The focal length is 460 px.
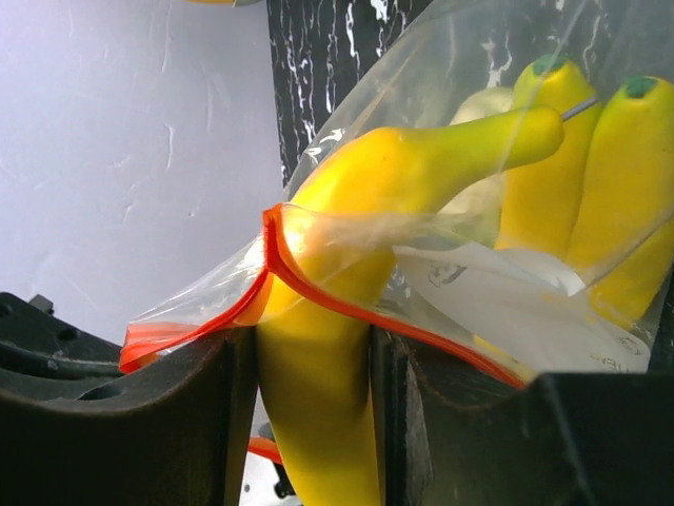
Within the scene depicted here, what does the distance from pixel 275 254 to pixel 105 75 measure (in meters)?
0.590

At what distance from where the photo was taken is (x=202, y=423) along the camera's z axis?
9.0 centimetres

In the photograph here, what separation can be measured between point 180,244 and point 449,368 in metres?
0.615

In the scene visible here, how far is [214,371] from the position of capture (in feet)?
0.317

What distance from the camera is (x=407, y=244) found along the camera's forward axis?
0.409 feet

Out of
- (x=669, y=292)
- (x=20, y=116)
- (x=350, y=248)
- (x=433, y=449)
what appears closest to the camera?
(x=433, y=449)

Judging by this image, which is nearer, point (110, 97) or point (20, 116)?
point (20, 116)

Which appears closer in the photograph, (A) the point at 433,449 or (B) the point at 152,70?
(A) the point at 433,449

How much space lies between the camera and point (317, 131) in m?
0.561

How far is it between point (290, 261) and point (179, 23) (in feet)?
2.046

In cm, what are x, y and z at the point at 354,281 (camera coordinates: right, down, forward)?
(0.5, 0.8, 12.0)

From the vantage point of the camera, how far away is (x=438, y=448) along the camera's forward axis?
0.067 meters

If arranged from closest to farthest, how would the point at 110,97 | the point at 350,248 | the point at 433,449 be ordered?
1. the point at 433,449
2. the point at 350,248
3. the point at 110,97

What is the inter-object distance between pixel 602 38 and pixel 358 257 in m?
0.228

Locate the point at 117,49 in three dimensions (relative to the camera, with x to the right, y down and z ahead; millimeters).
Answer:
(-280, -260, 583)

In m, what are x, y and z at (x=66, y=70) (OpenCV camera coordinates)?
(-0.331, -0.223, 0.559)

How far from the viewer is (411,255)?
12.7 cm

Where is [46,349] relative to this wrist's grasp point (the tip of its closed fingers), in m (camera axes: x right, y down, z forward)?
(-0.110, 0.020, 0.033)

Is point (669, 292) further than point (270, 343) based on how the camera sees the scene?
Yes

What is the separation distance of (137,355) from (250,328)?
0.127 ft

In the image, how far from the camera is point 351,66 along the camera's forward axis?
18.99 inches

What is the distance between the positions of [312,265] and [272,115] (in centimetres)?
60.8

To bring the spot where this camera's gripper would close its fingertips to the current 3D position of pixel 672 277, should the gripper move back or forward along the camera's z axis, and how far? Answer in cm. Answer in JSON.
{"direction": "forward", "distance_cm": 9.6}

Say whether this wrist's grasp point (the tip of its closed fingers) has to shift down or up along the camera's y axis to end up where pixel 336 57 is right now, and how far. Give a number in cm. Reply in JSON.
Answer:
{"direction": "up", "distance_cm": 23.4}

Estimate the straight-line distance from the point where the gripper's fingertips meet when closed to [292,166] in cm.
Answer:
50.6

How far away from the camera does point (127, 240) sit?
24.22 inches

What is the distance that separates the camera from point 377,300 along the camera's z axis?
125 mm
